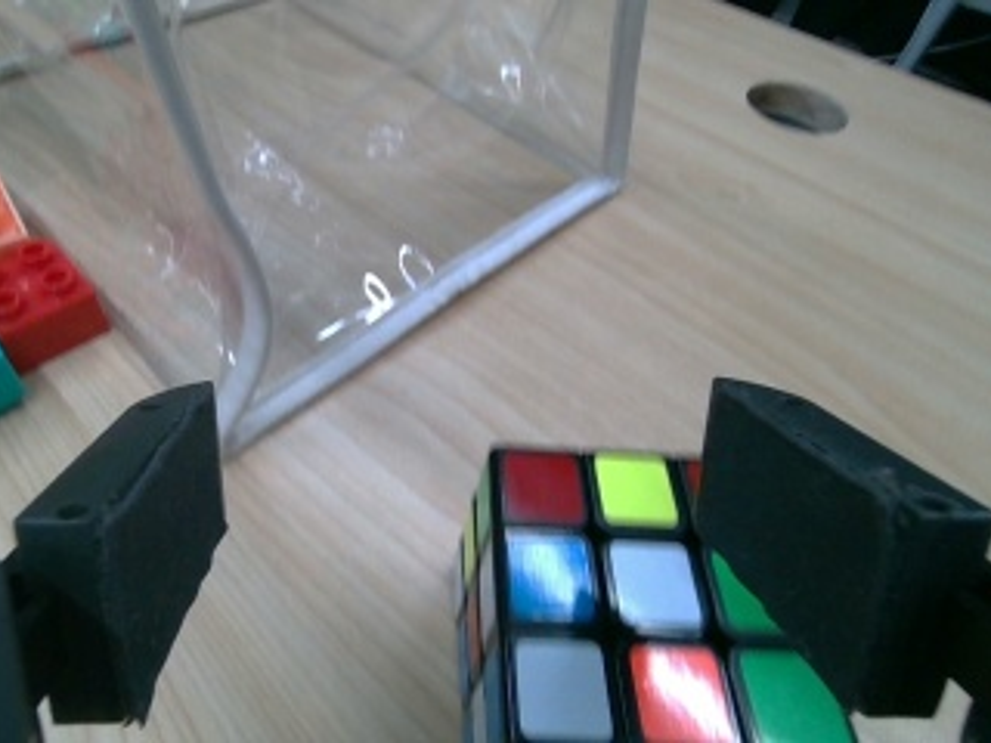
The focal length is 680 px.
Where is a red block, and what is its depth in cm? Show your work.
Pixel: (32, 292)
Edge pixels: (2, 258), (69, 347)
Apparent size = sqrt((69 - 2)^2 + (347 - 258)^2) = 111 px
True size: about 3.6 cm
Distance from the camera = focal length * true size / apparent size = 680 * 3.6 / 111 = 22.1 cm
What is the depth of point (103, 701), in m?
0.066
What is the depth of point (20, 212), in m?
0.258
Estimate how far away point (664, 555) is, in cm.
12.6
